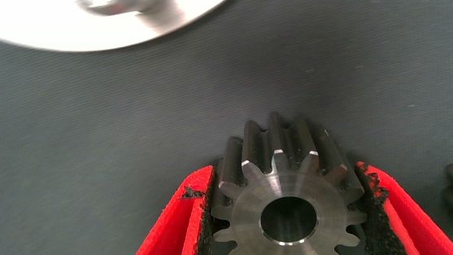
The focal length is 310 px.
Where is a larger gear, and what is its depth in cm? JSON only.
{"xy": [288, 214], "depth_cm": 8.7}
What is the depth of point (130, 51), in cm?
9.6
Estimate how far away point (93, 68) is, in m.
0.10
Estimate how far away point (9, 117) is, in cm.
10.1
